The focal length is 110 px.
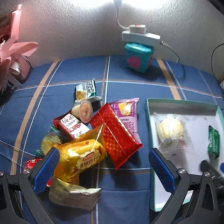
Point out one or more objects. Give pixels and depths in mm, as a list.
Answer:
- blue plaid cloth [73,72]: 327 mm
- yellow bread bag [81,155]: 128 mm
- round jelly cup [84,112]: 215 mm
- red foil packet [114,135]: 181 mm
- teal box [138,58]: 276 mm
- white power strip [140,35]: 238 mm

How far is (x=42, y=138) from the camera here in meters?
0.207

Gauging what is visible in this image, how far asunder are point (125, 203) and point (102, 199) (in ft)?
0.144

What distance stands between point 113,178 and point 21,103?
0.369m

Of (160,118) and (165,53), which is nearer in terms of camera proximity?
(160,118)

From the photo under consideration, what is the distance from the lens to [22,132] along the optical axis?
0.213 meters

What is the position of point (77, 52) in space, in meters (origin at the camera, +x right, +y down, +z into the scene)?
(-0.133, -0.241, 0.359)

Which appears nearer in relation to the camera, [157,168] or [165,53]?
[157,168]

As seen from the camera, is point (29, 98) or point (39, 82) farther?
point (39, 82)

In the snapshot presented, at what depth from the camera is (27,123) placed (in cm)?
22.7

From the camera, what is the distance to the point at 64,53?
35.6cm

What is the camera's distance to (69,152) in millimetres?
128

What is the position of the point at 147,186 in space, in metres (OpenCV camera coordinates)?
(0.071, 0.140, 0.158)

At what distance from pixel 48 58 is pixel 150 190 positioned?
56.7cm

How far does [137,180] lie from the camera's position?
0.165 meters

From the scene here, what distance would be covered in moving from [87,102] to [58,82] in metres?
0.163

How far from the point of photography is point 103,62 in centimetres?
35.0

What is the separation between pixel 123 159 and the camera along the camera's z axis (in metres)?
0.157
